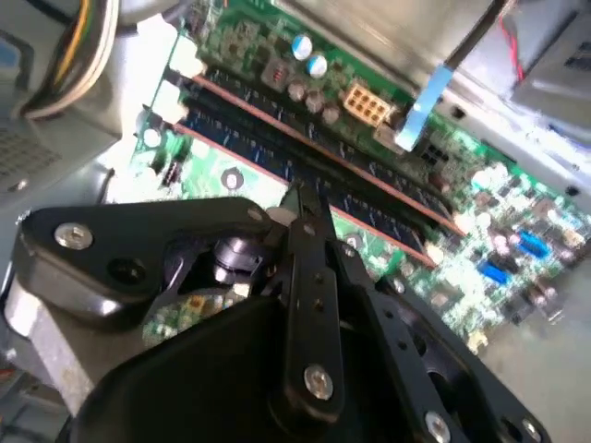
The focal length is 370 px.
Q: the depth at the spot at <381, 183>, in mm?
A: 161 millimeters or so.
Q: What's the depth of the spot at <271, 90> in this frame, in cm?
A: Roughly 16.2 centimeters.
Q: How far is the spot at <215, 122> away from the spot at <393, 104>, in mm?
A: Just about 80 millimeters.
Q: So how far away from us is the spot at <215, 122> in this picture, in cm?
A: Its depth is about 16.0 centimeters.
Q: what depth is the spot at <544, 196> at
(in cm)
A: Depth: 19.3 centimeters.
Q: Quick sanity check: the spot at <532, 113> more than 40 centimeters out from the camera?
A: no
